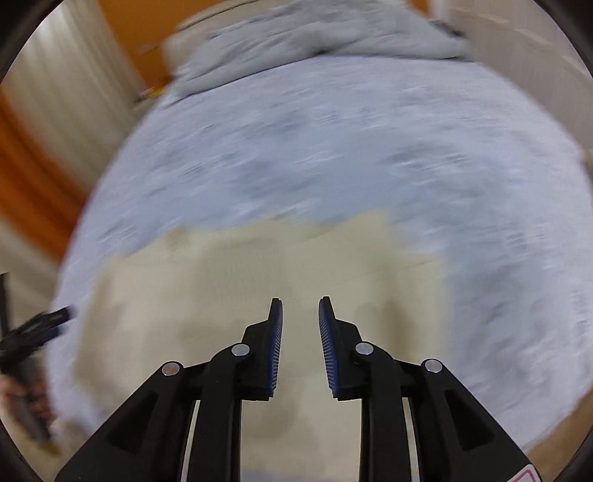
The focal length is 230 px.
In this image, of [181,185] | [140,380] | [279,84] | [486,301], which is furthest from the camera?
[279,84]

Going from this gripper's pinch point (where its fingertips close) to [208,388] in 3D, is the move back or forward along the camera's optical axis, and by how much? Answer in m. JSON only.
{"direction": "back", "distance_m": 0.071}

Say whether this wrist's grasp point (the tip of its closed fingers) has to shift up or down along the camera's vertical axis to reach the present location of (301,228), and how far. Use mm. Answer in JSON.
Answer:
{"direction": "up", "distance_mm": 62}

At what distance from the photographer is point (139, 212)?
1.277 ft

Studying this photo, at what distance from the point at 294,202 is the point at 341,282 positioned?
13.4 centimetres

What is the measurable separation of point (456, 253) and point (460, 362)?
122 mm

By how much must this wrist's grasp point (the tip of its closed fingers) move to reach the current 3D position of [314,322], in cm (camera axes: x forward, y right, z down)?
(8.3, 1.6, 3.3)

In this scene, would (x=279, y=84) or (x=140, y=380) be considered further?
(x=279, y=84)

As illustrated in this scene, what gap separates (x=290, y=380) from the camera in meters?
0.192

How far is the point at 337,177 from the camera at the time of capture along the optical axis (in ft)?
1.024

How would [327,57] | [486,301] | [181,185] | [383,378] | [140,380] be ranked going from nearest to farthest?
[383,378], [486,301], [140,380], [181,185], [327,57]

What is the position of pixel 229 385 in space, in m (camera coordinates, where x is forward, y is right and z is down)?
(0.061, -0.021, 0.042)

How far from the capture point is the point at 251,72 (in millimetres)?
708

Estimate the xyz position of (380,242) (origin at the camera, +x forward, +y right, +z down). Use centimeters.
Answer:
(24.3, 9.3, -0.8)

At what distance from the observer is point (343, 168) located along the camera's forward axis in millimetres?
320

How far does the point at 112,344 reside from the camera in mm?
242

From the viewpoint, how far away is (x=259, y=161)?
372mm

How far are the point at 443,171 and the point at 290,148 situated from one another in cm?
25.7

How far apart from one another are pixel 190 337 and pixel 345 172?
11.67 inches

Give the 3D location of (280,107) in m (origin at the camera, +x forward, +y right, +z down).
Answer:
(0.476, -0.040, -0.344)

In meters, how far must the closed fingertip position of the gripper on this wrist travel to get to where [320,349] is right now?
0.091

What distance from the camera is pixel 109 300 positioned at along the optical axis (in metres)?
0.280

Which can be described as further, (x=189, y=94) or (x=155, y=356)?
(x=189, y=94)

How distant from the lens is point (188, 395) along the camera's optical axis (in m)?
0.062

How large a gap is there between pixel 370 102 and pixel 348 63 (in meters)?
0.399

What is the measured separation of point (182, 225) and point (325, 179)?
23.2 cm

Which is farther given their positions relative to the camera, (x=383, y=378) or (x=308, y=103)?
(x=308, y=103)
